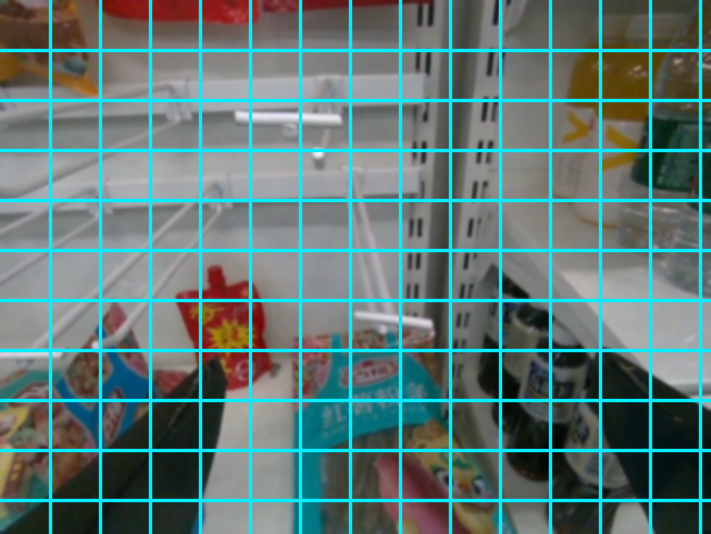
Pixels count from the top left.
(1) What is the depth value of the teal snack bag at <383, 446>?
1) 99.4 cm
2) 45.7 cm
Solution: 2
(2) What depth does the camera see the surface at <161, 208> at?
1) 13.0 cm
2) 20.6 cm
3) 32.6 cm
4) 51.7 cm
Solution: 4
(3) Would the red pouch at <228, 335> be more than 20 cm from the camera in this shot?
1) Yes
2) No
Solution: 1
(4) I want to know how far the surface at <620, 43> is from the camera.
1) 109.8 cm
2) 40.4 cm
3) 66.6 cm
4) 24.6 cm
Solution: 2
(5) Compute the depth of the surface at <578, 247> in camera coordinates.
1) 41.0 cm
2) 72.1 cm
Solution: 1
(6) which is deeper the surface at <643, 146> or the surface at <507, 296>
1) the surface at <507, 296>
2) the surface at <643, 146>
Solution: 1
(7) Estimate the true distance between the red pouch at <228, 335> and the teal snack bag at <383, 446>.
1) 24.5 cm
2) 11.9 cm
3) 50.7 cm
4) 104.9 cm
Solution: 1
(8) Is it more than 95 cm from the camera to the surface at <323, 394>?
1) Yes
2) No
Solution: 2
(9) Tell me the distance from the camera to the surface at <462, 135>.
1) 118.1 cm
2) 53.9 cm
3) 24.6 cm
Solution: 2
